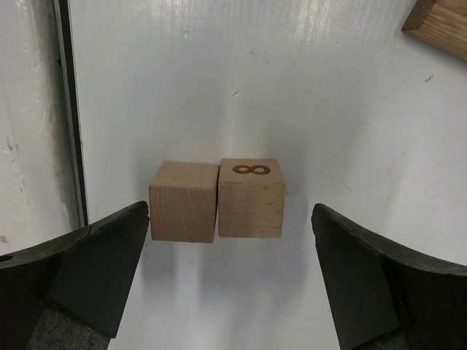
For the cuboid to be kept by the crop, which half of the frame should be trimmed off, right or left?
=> left
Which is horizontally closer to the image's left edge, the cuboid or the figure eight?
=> the figure eight
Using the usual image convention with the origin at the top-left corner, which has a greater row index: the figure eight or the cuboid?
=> the figure eight
